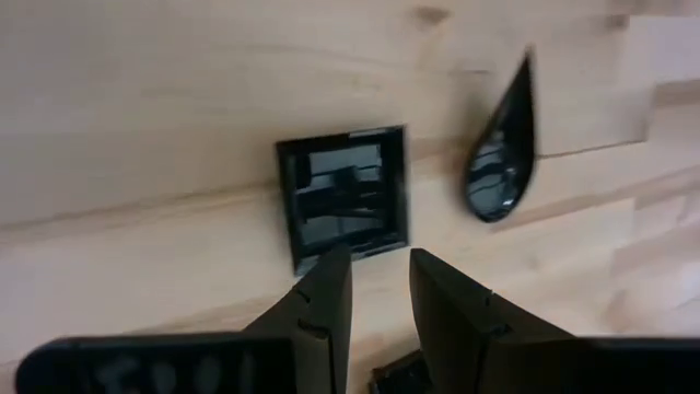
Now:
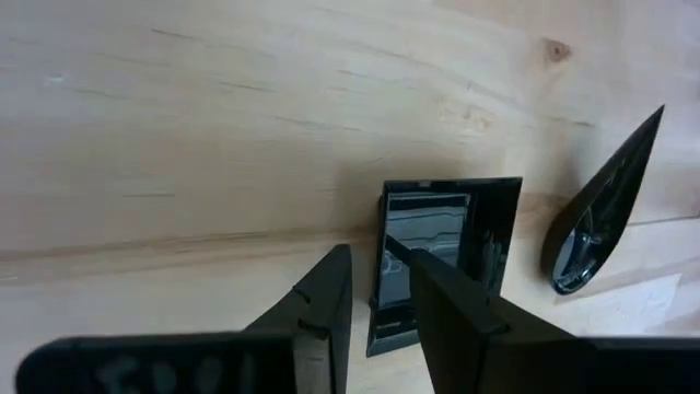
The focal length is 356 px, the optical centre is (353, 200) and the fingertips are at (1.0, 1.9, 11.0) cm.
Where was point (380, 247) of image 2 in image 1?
[287, 198]
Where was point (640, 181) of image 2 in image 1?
[532, 118]
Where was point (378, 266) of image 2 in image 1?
[290, 213]
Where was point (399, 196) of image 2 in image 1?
[297, 153]
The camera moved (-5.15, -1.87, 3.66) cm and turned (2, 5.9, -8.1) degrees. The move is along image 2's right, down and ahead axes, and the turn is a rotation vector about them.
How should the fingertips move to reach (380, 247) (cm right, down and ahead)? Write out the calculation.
In image 1: (287, 198)
Lens distortion: small
Without the rotation = (287, 198) rotated by (-2, -5.9, 8.1) degrees = (248, 198)
Shift in x = 248 − 380 = -132 px
Pixels from centre = 248 − 353 = -105 px
Depth = (focal length × move right − pixels from centre × move ahead) / shift = (356 × (-5.15) − (-105) × 3.66) / (-132) = (-1833.4 − (-384.3)) / (-132) = -1449.1 / (-132) = 11.0 cm
Right of the camera = (x − centre x) × depth / focal length = (380 − 353) × 11.0 / 356 = 0.8 cm
Down from the camera = (y − centre y) × depth / focal length = (247 − 200) × 11.0 / 356 = 1.5 cm
From the fingertips = (right, down, depth) − fingertips = (0.8, 1.5, 11.0) − (1.0, 1.9, 11.0) = (-0.2, -0.4, 0.0) cm
Between the fingers? yes
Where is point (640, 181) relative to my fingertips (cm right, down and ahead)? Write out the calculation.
In image 1: (532, 118)
Lens distortion: small
Without the rotation = (532, 118) rotated by (-2, -5.9, 8.1) degrees = (496, 156)
Shift in x = 496 − 640 = -144 px
Pixels from centre = 496 − 353 = 143 px
Depth = (focal length × move right − pixels from centre × move ahead) / shift = (356 × (-5.15) − 143 × 3.66) / (-144) = (-1833.4 − 523.38) / (-144) = -2356.78 / (-144) = 16.4 cm
Right of the camera ≈ 13.5 cm
Down from the camera ≈ -0.9 cm
From the fingertips = (right, down, depth) − fingertips = (13.5, -0.9, 16.4) − (1.0, 1.9, 11.0) = (12.5, -2.8, 5.4) cm
Between the fingers? no
